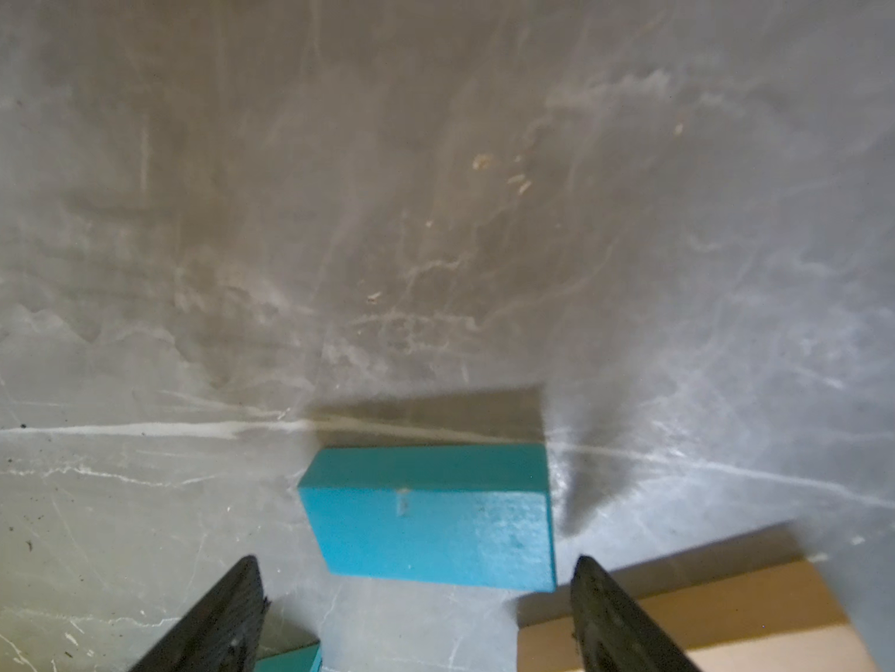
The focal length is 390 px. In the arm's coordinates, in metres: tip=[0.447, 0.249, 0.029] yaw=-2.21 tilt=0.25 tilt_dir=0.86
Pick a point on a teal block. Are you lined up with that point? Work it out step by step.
Teal block: pixel (414, 514)
Going straight down, the gripper lands at: (407, 557)
Gap right in the picture: about 0.001 m
Gap up in the picture: about 0.015 m
Picture right, in the arm's axes = (cos(yaw), sin(yaw)) = (cos(-2.21), sin(-2.21)) = (-0.597, -0.803)
Picture up, in the arm's axes = (-sin(yaw), cos(yaw)) = (0.803, -0.597)
Move = gap right * picture right + gap up * picture up = 0.001 * (-0.597, -0.803) + 0.015 * (0.803, -0.597) = (0.011, -0.010) m
New position = tip + move = (0.447, 0.249) + (0.011, -0.010) = (0.458, 0.239) m
Length of the move = sqrt(0.011^2 + (-0.010)^2) = 0.015 m
Lined up (within 0.02 m)? 0.015 < 0.02, so yes
